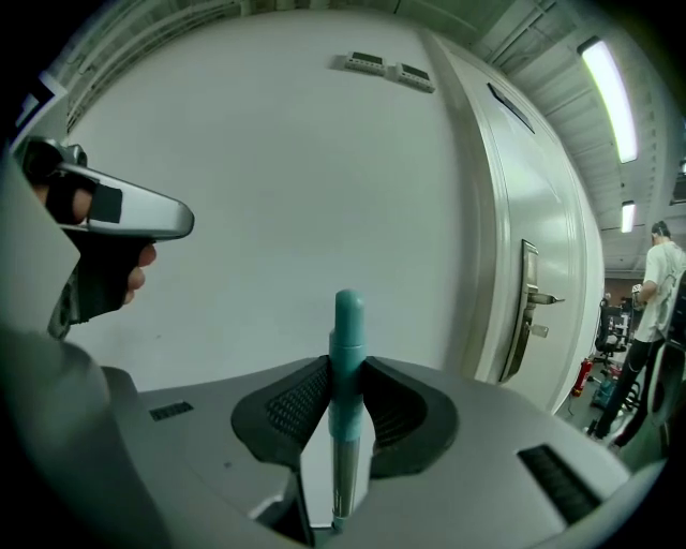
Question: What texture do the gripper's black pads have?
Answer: The black pads have a fine, bumpy grid-like texture.

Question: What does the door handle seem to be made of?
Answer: Shiny metal

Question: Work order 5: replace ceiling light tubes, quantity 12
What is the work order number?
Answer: 5

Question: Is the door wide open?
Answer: No, the door is closed.

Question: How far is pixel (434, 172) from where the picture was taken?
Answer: Around 22.0 cm.

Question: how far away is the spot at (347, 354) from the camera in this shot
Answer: Around 9.4 cm.

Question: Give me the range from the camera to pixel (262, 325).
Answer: Around 18.5 cm.

